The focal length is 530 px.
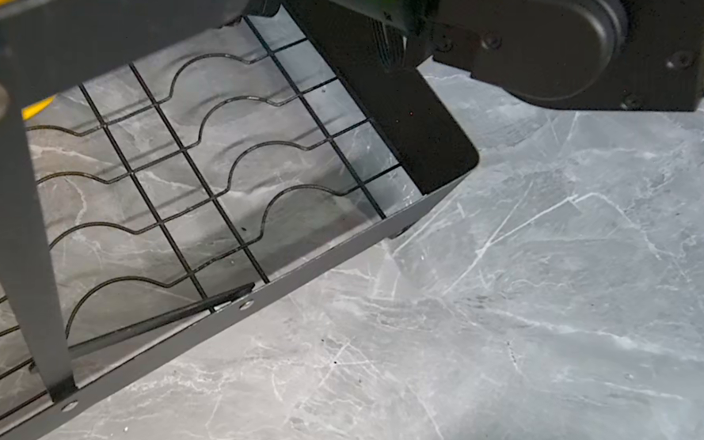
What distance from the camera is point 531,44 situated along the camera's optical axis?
21.3 centimetres

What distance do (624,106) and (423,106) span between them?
0.442 ft

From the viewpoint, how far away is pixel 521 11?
21.0cm

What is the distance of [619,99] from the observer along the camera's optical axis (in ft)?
0.736

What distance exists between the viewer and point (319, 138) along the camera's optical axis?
0.392 m

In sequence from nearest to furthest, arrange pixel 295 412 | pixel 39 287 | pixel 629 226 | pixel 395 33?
pixel 39 287
pixel 395 33
pixel 295 412
pixel 629 226

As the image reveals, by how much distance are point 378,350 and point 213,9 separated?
0.280 m

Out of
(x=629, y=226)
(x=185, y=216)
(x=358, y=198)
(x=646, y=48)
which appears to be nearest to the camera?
(x=646, y=48)

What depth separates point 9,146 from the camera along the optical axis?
71 mm

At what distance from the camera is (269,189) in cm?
36.0

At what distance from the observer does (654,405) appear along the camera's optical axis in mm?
405

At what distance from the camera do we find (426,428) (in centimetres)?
33.4

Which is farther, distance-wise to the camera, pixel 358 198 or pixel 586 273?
pixel 586 273

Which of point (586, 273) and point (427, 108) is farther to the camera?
point (586, 273)

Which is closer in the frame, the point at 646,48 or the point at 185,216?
the point at 646,48

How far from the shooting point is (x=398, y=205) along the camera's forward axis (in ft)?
1.290

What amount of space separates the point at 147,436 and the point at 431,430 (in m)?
0.168

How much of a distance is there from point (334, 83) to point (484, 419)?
23.1cm

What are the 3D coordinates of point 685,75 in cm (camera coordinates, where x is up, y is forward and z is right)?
(4.0, 21.1, 9.6)

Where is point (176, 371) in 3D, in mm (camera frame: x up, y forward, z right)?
(-81, 285, -99)

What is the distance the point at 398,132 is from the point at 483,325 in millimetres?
128

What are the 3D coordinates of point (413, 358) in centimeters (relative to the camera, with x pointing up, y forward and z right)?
(-8.1, 35.0, 3.4)

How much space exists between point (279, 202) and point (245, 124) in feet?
0.193
